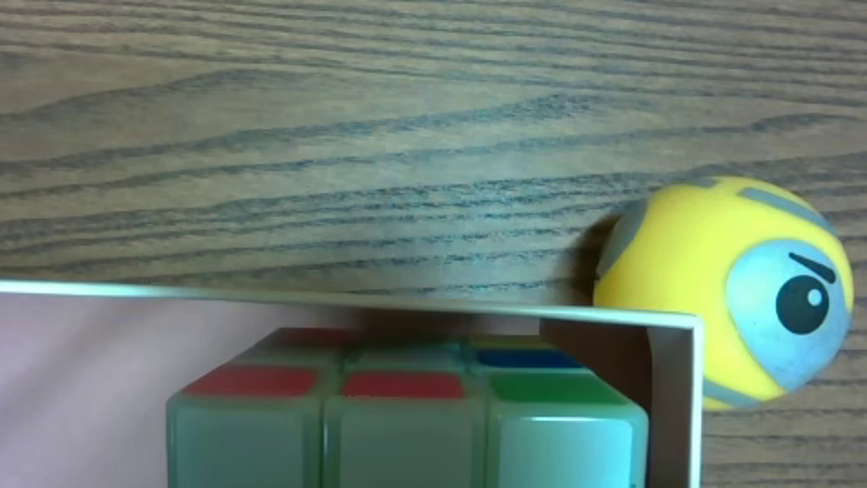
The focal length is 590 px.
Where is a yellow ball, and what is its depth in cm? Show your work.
Location: (722, 252)
Edges: (644, 201), (824, 366)
Size in the image = sqrt((824 - 644)^2 + (366 - 201)^2) = 244 px
Real size ≈ 5.3 cm
Depth = focal length * real size / size in the image = 590 * 5.3 / 244 = 12.8 cm
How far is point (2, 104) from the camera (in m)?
0.179
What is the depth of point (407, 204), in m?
0.180
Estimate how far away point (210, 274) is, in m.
0.179
